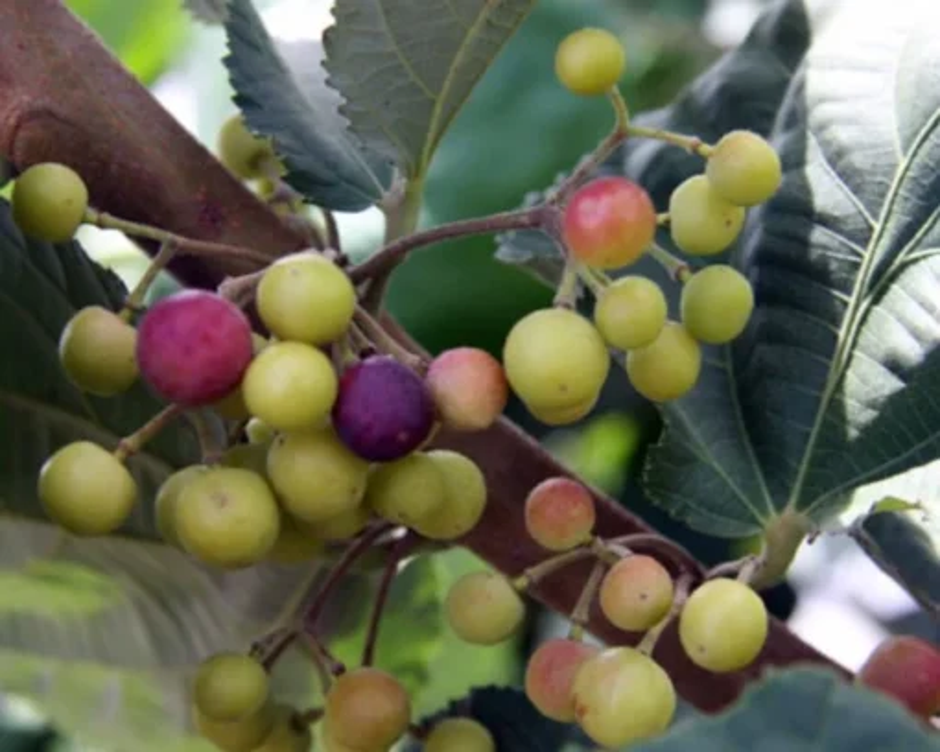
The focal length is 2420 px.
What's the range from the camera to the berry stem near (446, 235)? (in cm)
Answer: 23.7cm.
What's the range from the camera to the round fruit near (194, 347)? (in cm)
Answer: 22.0cm.
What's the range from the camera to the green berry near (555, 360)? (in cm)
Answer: 22.4cm.
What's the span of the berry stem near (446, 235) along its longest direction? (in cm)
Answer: 2.0cm.
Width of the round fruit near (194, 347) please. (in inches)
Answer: 0.4in.
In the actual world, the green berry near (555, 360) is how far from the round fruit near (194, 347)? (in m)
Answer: 0.033m.
